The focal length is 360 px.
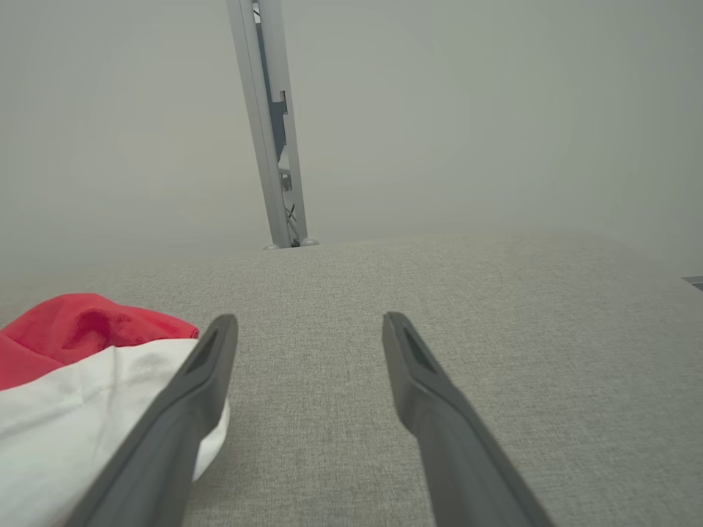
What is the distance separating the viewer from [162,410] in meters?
0.064

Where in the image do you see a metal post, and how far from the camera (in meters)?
(263,126), 0.612 meters

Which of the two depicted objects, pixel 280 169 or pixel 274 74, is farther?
pixel 280 169

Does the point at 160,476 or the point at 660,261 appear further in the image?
the point at 660,261

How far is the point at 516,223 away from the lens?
0.746m

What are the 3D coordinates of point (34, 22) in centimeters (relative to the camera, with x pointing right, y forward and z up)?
(-46.7, 49.0, 36.1)

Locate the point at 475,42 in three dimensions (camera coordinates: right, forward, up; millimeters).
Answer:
(184, 594, 333)

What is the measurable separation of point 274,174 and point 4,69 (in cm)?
45.1

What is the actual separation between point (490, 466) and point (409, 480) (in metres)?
0.118

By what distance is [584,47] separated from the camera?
2.012 feet

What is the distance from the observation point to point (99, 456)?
0.112 m

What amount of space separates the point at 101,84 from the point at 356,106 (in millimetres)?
407

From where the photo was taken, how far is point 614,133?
683 millimetres

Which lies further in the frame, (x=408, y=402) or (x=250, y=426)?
(x=250, y=426)

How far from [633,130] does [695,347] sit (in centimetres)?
58.1

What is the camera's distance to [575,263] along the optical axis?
348 millimetres

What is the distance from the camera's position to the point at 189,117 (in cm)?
58.4

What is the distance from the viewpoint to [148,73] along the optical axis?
1.793 ft
